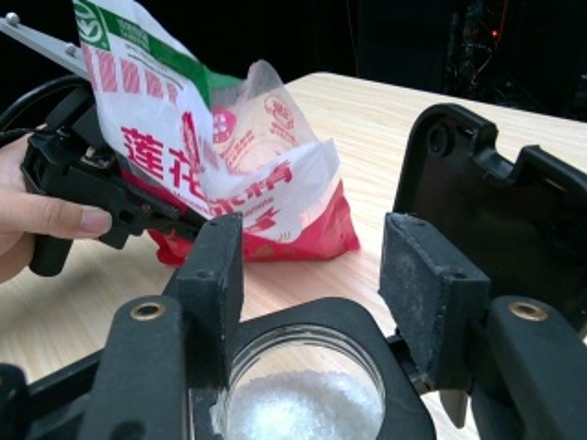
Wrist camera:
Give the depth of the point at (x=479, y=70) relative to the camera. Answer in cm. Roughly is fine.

178 centimeters

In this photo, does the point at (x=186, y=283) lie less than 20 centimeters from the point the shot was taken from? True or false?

true

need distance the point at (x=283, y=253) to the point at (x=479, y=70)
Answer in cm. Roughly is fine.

183 centimeters

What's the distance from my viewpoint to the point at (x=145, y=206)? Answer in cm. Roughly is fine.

24 centimeters

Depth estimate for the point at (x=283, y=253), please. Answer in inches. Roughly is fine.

12 inches

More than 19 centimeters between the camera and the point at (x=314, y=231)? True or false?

true

